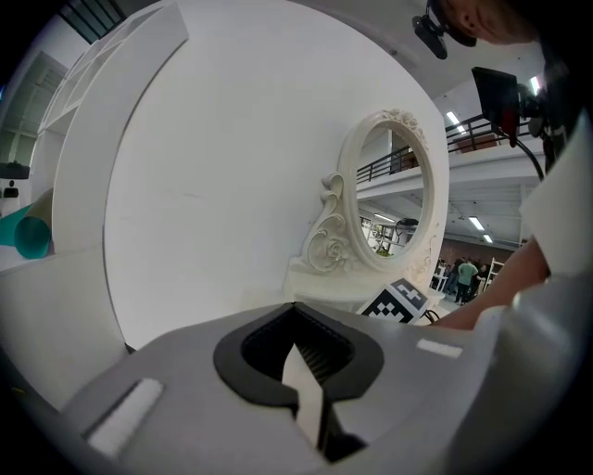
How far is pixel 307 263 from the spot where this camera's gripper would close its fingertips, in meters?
0.313

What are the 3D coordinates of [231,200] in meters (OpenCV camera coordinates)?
(-0.187, -0.103, 0.394)

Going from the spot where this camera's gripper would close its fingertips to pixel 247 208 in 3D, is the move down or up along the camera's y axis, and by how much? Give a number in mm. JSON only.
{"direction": "up", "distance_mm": 134}

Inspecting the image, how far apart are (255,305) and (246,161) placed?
466mm

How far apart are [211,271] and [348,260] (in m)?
0.451

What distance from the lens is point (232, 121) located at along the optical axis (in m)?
0.356

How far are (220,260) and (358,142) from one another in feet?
1.932

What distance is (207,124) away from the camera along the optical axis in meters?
0.343

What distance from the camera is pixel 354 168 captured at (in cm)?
39.8

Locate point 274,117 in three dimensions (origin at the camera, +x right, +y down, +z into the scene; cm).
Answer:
(-6.1, -38.0, 37.3)

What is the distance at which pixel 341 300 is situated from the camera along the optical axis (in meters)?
0.316

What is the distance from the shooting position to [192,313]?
0.409 m

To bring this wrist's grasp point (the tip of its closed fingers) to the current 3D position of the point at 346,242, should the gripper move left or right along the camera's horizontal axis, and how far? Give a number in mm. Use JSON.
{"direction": "right", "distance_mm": 161}

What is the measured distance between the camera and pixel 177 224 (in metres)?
0.373

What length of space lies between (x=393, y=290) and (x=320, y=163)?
0.406m

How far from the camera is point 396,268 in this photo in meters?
0.475

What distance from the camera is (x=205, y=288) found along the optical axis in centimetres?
40.9

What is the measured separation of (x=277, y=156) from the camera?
39.6cm

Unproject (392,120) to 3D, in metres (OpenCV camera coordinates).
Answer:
(0.397, -0.463, 0.398)

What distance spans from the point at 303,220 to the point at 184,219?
0.377 m

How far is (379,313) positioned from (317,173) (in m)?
0.404

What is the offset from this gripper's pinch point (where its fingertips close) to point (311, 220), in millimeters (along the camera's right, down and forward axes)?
(50, -101, 332)
